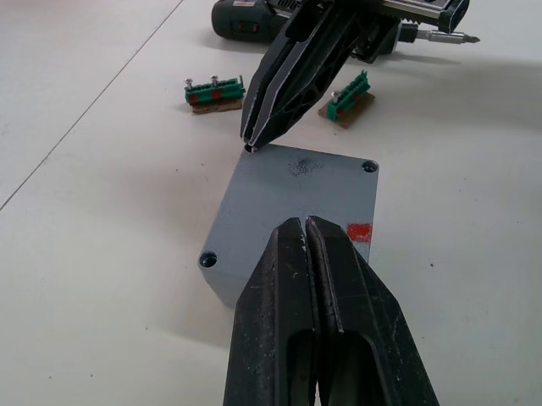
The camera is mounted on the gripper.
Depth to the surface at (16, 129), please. Depth: 289 mm.
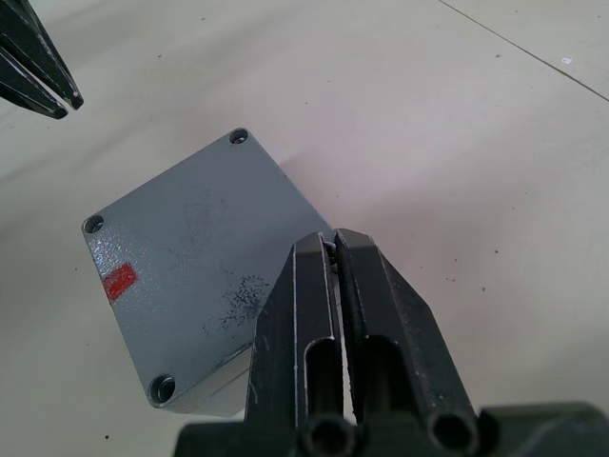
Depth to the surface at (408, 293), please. Depth: 74 mm.
